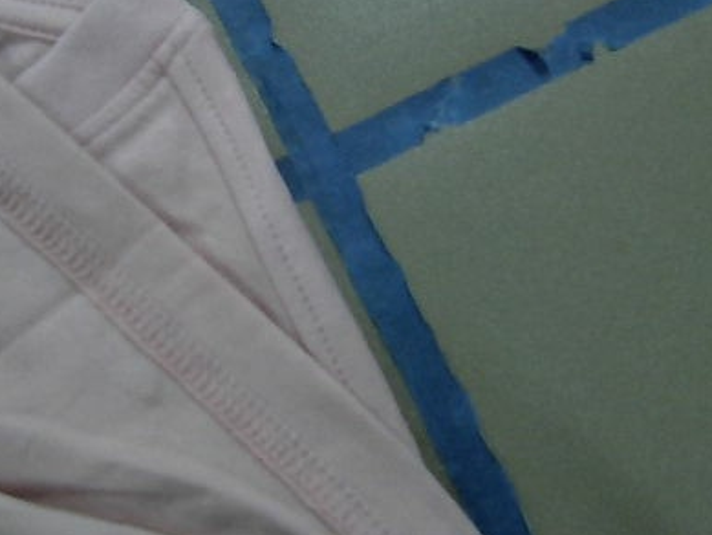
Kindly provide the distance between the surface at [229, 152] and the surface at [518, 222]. Approximately 5.9 cm
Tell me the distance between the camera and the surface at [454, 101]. Approximately 17.4 cm
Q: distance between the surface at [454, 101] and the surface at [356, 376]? Approximately 5.9 cm
